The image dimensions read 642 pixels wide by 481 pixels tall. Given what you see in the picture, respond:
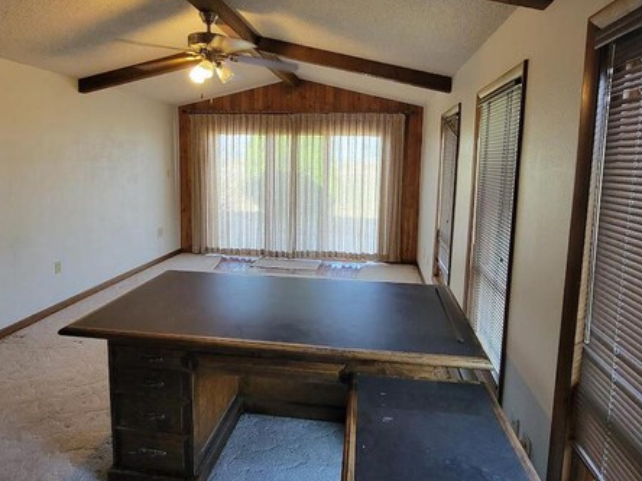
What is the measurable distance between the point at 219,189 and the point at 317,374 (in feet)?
15.3

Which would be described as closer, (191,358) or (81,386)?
(191,358)

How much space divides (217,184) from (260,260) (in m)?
1.30

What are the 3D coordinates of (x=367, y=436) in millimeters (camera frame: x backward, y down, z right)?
(-1198, 555, 137)

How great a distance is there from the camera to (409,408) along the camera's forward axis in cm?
133

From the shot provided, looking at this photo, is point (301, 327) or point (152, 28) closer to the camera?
point (301, 327)

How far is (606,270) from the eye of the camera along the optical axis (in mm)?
1176

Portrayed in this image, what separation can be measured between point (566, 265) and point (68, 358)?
3.32 meters

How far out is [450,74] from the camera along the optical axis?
317 cm

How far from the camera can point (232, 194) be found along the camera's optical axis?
579 centimetres

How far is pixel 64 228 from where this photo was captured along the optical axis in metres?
3.93

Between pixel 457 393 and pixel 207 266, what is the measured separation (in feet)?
15.0

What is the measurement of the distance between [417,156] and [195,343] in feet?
14.4

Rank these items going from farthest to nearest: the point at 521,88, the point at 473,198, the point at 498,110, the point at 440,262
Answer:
1. the point at 440,262
2. the point at 473,198
3. the point at 498,110
4. the point at 521,88

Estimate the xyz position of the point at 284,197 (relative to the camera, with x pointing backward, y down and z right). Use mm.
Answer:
(-5623, -648, -521)

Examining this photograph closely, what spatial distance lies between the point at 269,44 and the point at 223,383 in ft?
9.17

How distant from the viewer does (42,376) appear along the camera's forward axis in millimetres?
2857

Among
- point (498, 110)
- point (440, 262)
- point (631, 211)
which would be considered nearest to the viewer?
point (631, 211)

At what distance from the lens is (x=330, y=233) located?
5.65 metres

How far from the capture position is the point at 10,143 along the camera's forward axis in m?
3.24

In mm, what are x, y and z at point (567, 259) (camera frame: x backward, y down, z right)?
(-1302, 56, 816)

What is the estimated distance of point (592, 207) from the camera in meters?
1.21

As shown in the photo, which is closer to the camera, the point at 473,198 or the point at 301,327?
the point at 301,327
